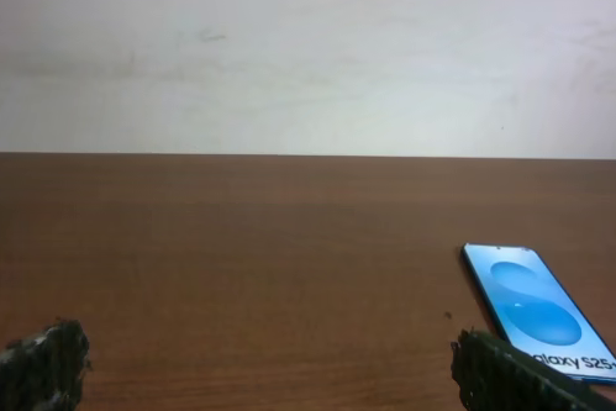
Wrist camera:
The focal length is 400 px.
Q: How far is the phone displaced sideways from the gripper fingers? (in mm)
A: That's 218 millimeters right.
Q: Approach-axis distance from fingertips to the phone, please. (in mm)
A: It's 182 millimeters.
